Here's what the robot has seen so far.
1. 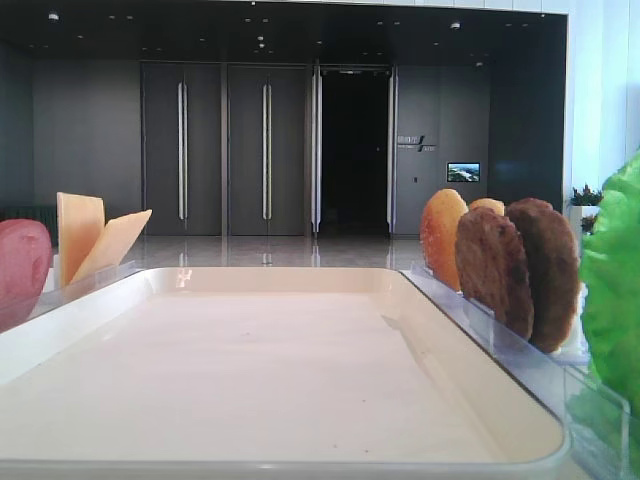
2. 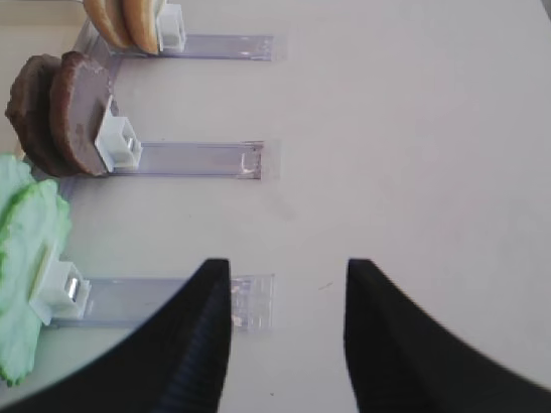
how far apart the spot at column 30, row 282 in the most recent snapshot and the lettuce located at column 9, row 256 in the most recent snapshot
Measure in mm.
34mm
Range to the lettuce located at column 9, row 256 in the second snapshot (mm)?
235mm
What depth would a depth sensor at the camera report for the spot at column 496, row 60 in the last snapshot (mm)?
447mm
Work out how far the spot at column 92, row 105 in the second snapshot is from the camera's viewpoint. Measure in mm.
324mm
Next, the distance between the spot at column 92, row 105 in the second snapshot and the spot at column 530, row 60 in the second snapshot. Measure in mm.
382mm
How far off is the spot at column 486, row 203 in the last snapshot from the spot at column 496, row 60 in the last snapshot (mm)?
169mm
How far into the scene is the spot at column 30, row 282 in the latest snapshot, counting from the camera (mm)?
264mm
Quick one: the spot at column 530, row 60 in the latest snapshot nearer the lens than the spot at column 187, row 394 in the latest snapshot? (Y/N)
N
